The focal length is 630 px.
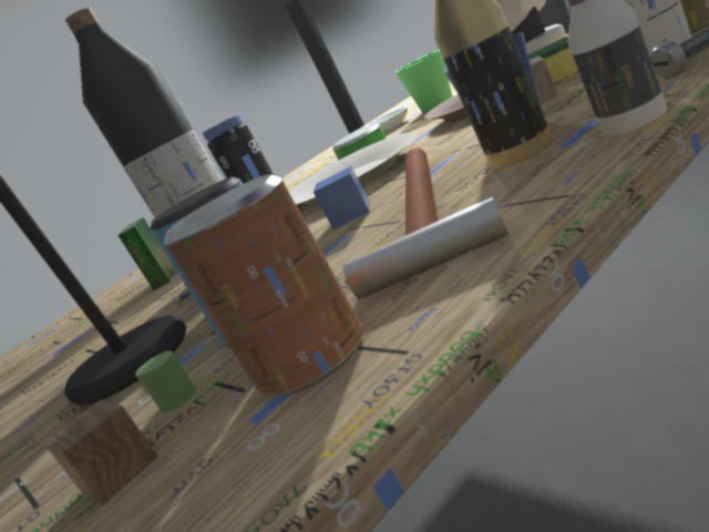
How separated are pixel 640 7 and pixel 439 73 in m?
0.495

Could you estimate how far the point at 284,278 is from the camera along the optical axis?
332mm

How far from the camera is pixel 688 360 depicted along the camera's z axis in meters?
1.348

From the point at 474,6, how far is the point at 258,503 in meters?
0.419

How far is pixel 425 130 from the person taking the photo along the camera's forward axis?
941 mm

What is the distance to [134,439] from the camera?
35.6 centimetres

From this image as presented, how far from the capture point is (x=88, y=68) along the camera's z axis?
65.1 centimetres

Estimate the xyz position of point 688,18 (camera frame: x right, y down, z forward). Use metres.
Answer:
(0.355, -0.263, 0.669)

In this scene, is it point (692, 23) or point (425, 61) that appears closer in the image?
point (692, 23)

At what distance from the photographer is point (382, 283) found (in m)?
0.423

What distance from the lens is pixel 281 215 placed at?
13.16 inches

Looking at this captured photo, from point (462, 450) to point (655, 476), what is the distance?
0.431 metres

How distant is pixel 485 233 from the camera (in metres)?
0.404

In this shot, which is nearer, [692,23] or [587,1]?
[587,1]

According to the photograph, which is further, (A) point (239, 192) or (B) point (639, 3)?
(B) point (639, 3)

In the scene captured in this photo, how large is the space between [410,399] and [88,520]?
189 millimetres

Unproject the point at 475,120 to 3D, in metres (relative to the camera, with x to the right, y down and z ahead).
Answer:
(0.107, -0.128, 0.553)
